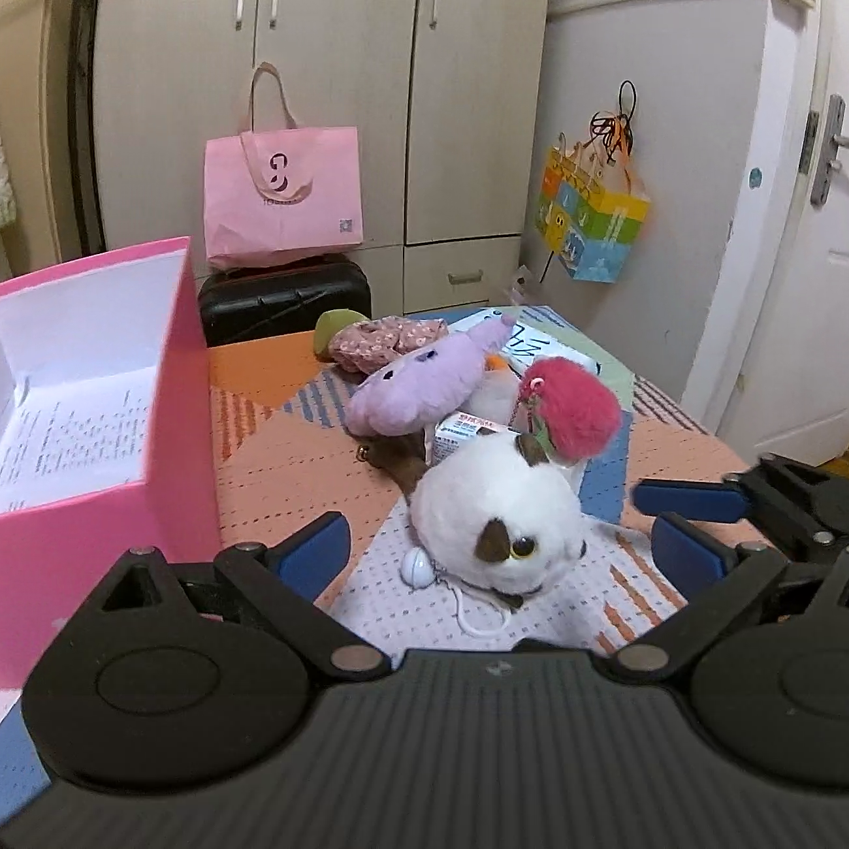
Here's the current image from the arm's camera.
Pushing the pink tote bag at (283, 190) to the lilac plush moves it, in depth from the camera, closer
The side of the image the pink tote bag at (283, 190) must move toward to reach the white plush cat is the right.
The horizontal direction the black case at (285, 301) must move in the image to reach the red pom-pom is right.
the on-screen vertical direction for getting the black case at (285, 301) to the white plush cat is down
From the black case at (285, 301), the spot where the lilac plush at (419, 386) is lies, in the camera's frame, 351 mm to the right, 180 mm down and 585 mm back.
Pushing the pink tote bag at (283, 190) to the white plush cat moves it, in depth from the camera, closer
Pushing the red pom-pom to the pink tote bag at (283, 190) moves it, in depth from the camera, farther
